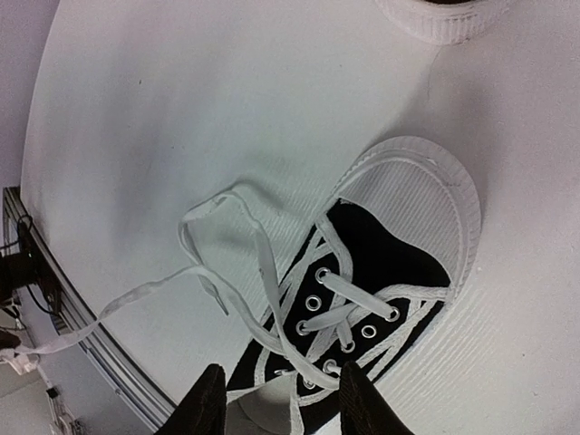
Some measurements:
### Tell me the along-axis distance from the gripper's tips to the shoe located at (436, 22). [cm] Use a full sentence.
The approach depth from the fingertips to the shoe located at (436, 22) is about 9.4 centimeters.

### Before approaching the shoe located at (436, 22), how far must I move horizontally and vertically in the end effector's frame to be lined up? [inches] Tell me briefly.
Go 3.0 inches to the right and 4.8 inches up.

